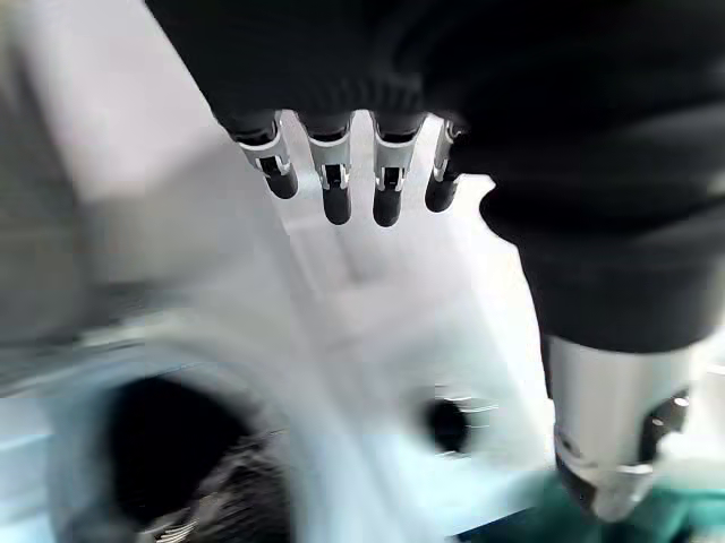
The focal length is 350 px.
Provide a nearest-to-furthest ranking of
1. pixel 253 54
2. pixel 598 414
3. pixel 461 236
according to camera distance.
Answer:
pixel 253 54, pixel 598 414, pixel 461 236

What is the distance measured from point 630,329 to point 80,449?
0.487 m

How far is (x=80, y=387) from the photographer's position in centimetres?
35.2

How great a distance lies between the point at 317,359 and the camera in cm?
32.2

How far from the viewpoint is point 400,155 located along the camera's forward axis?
15.9 cm

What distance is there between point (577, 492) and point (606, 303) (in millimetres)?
78

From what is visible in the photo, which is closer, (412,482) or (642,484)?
(642,484)

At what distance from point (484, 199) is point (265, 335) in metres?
0.284

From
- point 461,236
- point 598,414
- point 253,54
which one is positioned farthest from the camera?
point 461,236

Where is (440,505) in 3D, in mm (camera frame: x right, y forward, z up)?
(64, 321, -195)

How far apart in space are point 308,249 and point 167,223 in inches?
5.52

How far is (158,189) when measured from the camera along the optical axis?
0.332 metres

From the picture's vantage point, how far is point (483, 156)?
0.063 m

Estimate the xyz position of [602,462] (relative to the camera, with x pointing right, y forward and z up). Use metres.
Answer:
(0.064, 0.096, -0.047)

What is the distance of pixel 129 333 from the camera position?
0.335 metres

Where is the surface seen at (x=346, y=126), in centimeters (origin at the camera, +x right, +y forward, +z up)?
(-1.0, 15.0, 7.2)

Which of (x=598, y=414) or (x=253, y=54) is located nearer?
(x=253, y=54)

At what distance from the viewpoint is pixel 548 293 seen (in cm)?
7.1

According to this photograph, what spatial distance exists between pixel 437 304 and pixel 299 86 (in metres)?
0.257

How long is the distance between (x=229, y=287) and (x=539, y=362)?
0.290 m

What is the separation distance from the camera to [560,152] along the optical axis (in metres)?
0.053

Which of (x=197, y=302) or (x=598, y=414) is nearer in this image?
(x=598, y=414)

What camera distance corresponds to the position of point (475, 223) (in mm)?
306
